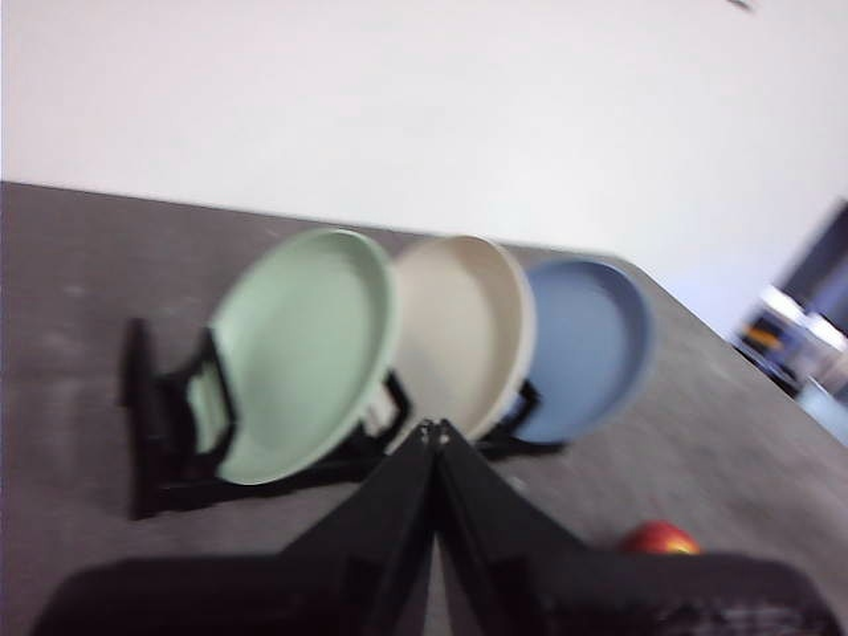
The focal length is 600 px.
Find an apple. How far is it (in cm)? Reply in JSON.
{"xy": [657, 537], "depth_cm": 48.4}
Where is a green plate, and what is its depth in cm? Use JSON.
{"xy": [305, 330], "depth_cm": 47.2}
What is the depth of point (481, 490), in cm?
9.7
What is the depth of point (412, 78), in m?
0.758
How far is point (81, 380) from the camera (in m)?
0.472
